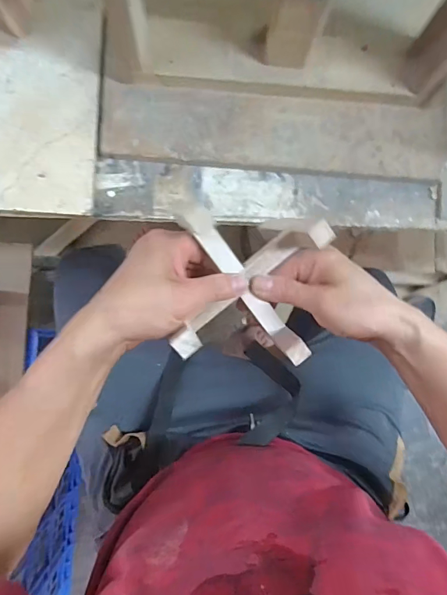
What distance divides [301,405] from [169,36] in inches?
19.23

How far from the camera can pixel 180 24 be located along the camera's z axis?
1.703 ft

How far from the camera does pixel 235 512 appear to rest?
284 mm

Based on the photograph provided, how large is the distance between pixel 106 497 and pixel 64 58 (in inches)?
21.52

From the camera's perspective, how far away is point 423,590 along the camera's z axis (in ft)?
0.666

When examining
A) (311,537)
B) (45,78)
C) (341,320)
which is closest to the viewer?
(311,537)

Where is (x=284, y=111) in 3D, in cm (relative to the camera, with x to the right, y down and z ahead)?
(8.0, -23.9, 54.7)

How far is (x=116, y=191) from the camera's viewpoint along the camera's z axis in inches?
21.34

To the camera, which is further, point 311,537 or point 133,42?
point 133,42

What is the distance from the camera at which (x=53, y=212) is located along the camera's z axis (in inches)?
20.54

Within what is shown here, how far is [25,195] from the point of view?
52.0 cm

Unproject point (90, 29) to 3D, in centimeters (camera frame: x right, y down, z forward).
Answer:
(-16.9, -33.9, 55.0)

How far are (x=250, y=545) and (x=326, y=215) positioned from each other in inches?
17.05

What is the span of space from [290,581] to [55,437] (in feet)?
0.667

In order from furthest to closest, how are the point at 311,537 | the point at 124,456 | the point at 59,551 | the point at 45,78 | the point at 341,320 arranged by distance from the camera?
the point at 59,551
the point at 45,78
the point at 124,456
the point at 341,320
the point at 311,537

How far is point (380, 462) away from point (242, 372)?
0.734 feet

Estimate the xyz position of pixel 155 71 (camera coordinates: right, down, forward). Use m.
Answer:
(-0.083, -0.273, 0.521)

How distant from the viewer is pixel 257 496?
0.308 metres

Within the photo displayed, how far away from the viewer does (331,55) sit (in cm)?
54.9

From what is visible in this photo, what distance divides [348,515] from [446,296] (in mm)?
1073

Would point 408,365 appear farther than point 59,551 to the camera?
No

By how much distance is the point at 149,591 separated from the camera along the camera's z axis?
0.217 meters

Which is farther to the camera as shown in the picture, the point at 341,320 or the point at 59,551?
the point at 59,551
